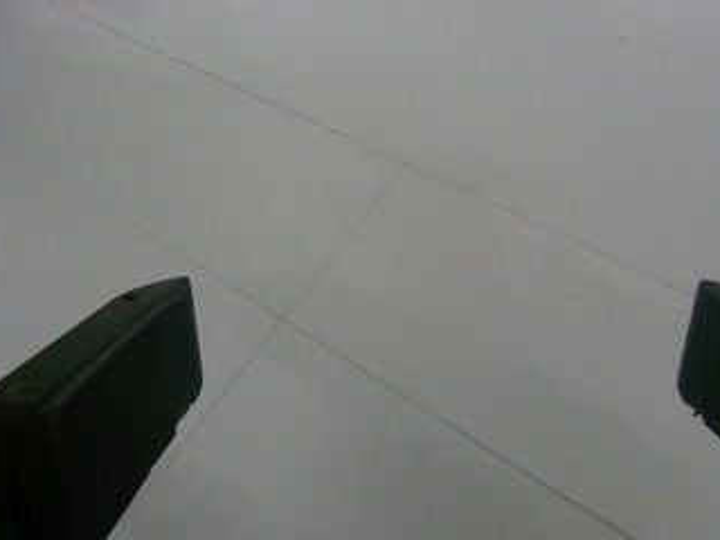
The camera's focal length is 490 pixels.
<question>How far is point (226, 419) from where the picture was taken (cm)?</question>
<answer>Its depth is about 18.2 centimeters.</answer>
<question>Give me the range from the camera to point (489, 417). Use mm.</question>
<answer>About 170 millimeters from the camera.</answer>
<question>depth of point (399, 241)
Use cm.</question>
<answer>I'd estimate 20.9 centimeters.</answer>
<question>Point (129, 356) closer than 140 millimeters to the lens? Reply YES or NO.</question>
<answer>YES</answer>
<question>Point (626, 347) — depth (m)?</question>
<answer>The depth is 0.174 meters.</answer>
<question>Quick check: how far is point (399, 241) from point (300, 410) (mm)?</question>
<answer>Roughly 80 millimeters.</answer>
